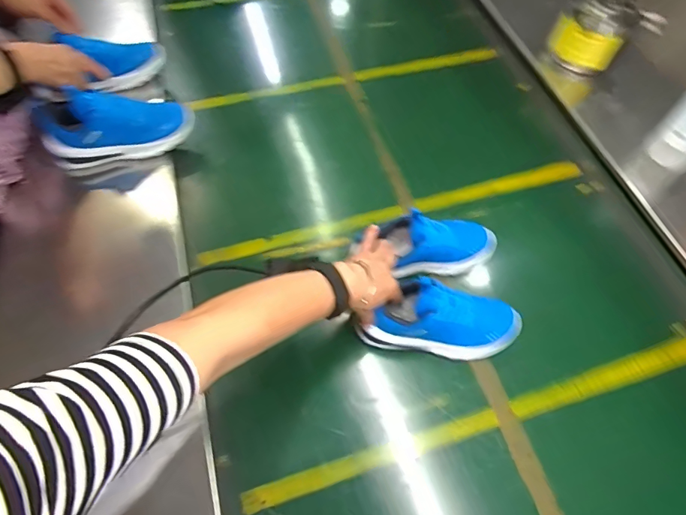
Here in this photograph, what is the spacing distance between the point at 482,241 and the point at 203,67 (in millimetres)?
723

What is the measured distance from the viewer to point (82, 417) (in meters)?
0.240

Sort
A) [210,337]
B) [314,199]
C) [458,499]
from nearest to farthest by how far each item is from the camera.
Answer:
[210,337] < [458,499] < [314,199]

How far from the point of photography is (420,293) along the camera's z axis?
0.536 meters

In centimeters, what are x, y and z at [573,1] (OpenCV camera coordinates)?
(45.2, -50.2, 83.6)

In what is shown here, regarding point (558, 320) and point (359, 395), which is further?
point (558, 320)

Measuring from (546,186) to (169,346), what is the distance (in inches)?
27.83

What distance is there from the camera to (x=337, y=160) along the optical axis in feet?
2.649

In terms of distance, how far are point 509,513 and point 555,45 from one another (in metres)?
0.870

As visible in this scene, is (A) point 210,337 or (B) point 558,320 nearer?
(A) point 210,337

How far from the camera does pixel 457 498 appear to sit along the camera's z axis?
53.1 centimetres

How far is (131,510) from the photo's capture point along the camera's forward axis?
483mm

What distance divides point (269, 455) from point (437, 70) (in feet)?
2.760

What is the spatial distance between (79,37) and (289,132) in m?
0.376

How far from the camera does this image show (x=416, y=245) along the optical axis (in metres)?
0.601

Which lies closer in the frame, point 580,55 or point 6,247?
point 6,247

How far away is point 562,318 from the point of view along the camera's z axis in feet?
2.207

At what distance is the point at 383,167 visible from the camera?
81.0 cm

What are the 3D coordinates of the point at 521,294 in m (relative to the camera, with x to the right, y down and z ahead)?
(0.288, 0.060, 0.690)

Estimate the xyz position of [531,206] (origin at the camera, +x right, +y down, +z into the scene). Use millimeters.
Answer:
(334, -90, 757)

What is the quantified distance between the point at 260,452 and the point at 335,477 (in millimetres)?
101

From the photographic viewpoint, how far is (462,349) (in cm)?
60.6

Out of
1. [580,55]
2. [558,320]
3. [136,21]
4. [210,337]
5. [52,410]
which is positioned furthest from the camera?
[136,21]
